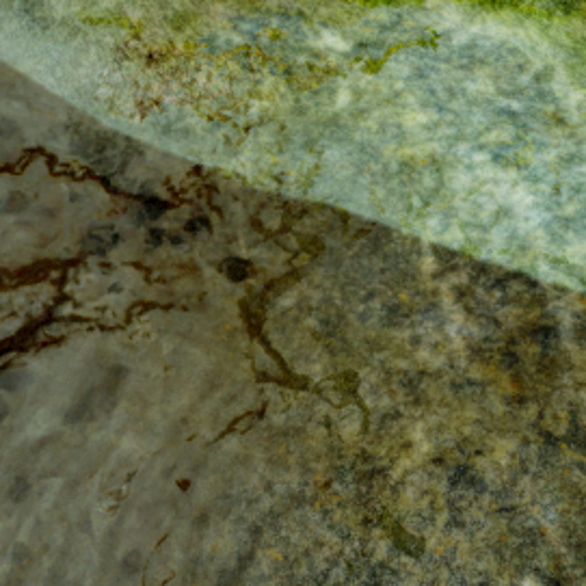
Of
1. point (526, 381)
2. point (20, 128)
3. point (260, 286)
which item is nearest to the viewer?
point (526, 381)

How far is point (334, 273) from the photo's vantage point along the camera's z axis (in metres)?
4.39

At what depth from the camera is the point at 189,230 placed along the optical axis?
15.2ft

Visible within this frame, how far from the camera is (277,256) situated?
4498 mm

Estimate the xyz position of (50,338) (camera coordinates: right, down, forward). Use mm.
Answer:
(-1363, 240, 4295)

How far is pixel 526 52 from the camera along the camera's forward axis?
544 centimetres

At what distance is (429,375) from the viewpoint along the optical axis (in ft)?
12.8

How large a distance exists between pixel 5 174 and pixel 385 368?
2.81 meters

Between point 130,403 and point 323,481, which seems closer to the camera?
point 323,481

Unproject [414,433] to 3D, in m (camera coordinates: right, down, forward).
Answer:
(0.68, 0.75, 3.76)

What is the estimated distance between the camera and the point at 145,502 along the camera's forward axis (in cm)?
384

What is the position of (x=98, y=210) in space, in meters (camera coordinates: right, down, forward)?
(-1.23, -0.56, 4.70)

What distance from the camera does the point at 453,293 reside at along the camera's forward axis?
418 centimetres

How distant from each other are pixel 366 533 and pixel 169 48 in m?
3.84

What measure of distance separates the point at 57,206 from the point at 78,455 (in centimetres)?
165

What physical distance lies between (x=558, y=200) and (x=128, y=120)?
307 cm

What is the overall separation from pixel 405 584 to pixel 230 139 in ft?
10.3

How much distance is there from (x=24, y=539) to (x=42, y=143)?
8.31ft

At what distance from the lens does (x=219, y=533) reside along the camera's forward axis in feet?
12.2

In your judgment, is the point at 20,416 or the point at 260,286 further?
the point at 260,286

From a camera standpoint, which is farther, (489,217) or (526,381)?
(489,217)

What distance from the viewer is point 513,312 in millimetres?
4010

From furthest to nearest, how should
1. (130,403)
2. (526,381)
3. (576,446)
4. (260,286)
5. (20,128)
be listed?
(20,128)
(260,286)
(130,403)
(526,381)
(576,446)
